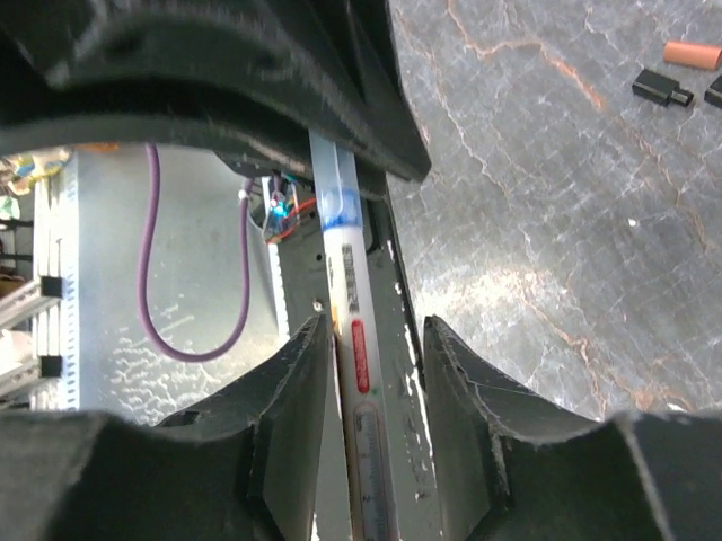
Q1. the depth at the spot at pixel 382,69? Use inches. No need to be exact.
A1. About 6 in from the camera.

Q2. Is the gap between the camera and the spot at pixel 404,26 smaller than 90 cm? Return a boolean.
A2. True

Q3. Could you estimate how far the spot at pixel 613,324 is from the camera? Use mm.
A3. About 290 mm from the camera.

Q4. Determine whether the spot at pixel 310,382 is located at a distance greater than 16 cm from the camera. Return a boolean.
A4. False

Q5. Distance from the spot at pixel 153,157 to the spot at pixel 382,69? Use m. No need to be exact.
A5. Roughly 0.49 m.

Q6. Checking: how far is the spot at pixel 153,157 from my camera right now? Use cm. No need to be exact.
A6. It's roughly 57 cm from the lens.

